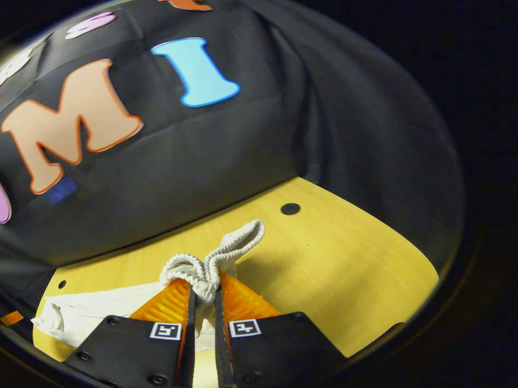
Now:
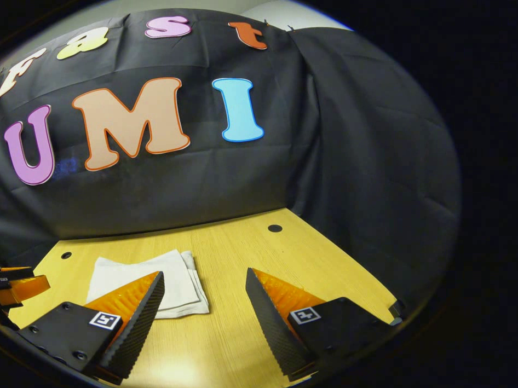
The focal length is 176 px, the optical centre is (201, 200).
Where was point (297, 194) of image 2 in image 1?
[308, 156]
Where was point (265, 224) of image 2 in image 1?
[275, 205]
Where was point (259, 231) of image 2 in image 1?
[268, 216]
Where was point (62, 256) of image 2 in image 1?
[59, 286]
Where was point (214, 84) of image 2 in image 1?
[154, 50]
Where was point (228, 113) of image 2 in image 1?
[182, 75]
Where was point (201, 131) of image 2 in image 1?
[153, 106]
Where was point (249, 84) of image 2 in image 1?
[200, 40]
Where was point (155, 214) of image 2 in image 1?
[132, 222]
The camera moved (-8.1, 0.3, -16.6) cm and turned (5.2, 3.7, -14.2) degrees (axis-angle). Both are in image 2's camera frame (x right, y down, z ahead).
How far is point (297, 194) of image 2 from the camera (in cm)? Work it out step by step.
Match in image 1: (308, 156)
Lens distortion: too large to triangulate
Depth by eye: about 73.2 cm
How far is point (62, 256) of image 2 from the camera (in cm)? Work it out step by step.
Match in image 1: (59, 286)
Lens distortion: too large to triangulate
Depth by eye: about 51.8 cm
